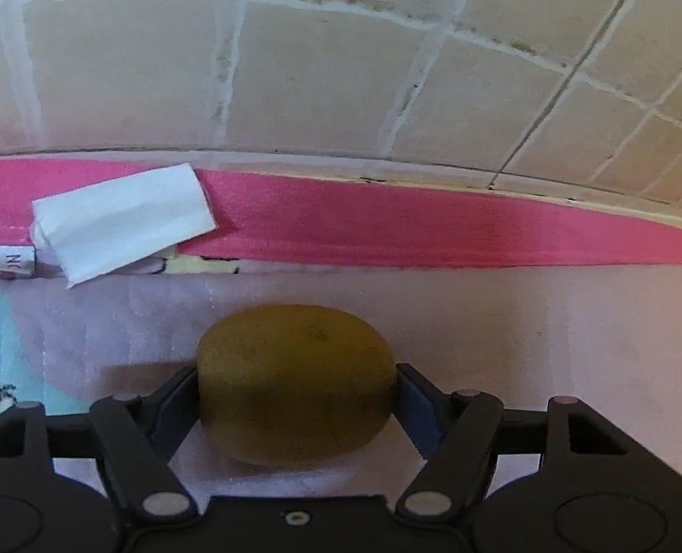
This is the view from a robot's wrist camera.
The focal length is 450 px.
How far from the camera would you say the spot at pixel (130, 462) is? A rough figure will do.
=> Roughly 0.07 meters
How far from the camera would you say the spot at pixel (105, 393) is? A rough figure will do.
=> Roughly 0.14 meters
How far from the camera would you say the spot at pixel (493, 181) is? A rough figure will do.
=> Roughly 0.24 meters
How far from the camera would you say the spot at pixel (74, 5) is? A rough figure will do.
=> Roughly 0.10 meters
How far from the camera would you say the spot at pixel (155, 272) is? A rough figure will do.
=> Roughly 0.16 meters
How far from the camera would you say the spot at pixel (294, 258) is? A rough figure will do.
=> Roughly 0.18 meters
